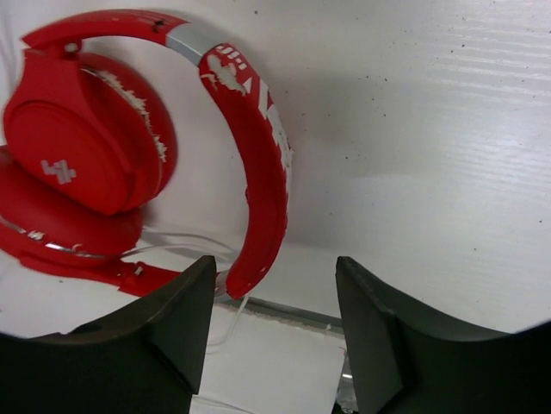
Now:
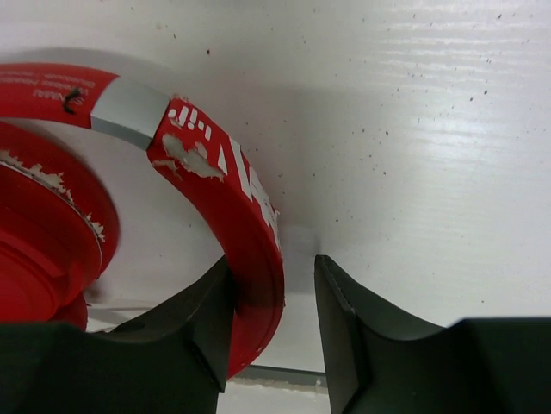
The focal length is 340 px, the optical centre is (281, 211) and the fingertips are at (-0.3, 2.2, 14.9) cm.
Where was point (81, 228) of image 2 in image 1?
[150, 145]
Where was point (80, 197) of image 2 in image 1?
[154, 122]
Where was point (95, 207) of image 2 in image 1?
[163, 132]
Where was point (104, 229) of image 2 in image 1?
[166, 151]
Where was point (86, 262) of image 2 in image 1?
[149, 173]
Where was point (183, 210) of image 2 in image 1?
[227, 143]
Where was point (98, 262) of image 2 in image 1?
[158, 178]
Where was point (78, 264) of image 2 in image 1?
[143, 171]
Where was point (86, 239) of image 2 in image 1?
[152, 154]
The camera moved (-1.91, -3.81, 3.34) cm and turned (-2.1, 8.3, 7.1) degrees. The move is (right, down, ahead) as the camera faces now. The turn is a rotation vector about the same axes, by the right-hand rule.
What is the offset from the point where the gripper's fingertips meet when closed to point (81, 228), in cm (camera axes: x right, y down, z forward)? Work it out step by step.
Same point in image 1: (150, 145)
Lens distortion: small
Without the rotation = (150, 145) rotated by (2.1, -8.3, -7.1) degrees = (80, 148)
Parallax in y = 148 - 228 = -80 px
Pixels from centre = 148 - 211 = -63 px
Depth = (focal length × move down - pixels from centre × move ahead) / parallax = (340 × (-3.81) - (-63) × 3.34) / (-80) = (-1295.4 - (-210.42)) / (-80) = -1084.98 / (-80) = 13.6 cm
Right of the camera = (x - centre x) × depth / focal length = (81 - 281) × 13.6 / 340 = -8.0 cm
Down from the camera = (y - centre y) × depth / focal length = (228 - 211) × 13.6 / 340 = 0.7 cm
Offset = (right, down, depth) - fingertips = (-8.0, 0.7, 13.6) - (-0.3, 2.2, 14.9) = (-7.7, -1.5, -1.3) cm
Between the fingers? no
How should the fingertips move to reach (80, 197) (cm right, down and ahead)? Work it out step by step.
Same point in image 1: (154, 122)
Lens distortion: small
Without the rotation = (154, 122) rotated by (2.1, -8.3, -7.1) degrees = (81, 123)
Parallax in y = 123 - 197 = -74 px
Pixels from centre = 123 - 211 = -88 px
Depth = (focal length × move down - pixels from centre × move ahead) / parallax = (340 × (-3.81) - (-88) × 3.34) / (-74) = (-1295.4 - (-293.92)) / (-74) = -1001.48 / (-74) = 13.5 cm
Right of the camera = (x - centre x) × depth / focal length = (80 - 281) × 13.5 / 340 = -8.0 cm
Down from the camera = (y - centre y) × depth / focal length = (197 - 211) × 13.5 / 340 = -0.6 cm
Offset = (right, down, depth) - fingertips = (-8.0, -0.6, 13.5) - (-0.3, 2.2, 14.9) = (-7.7, -2.8, -1.4) cm
Between the fingers? no
